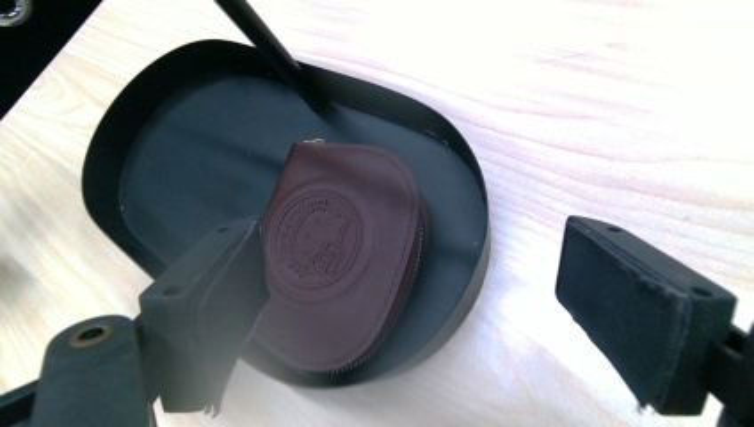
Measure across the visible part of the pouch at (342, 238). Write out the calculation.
Physical size ~ 10.5 cm
Edge pixels: (334, 372), (349, 145)
Size in pixels = sqrt((349 - 334)**2 + (372 - 145)**2) = 227 px
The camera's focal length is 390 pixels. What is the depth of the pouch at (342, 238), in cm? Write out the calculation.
Depth = focal length * physical size / size in pixels = 390 * 10.5 / 227 = 18.0 cm
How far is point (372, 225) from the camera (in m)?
0.17
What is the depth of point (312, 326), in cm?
17.3
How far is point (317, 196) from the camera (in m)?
0.19
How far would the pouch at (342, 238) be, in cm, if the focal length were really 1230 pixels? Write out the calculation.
Depth = focal length * physical size / size in pixels = 1230 * 10.5 / 227 = 56.9 cm
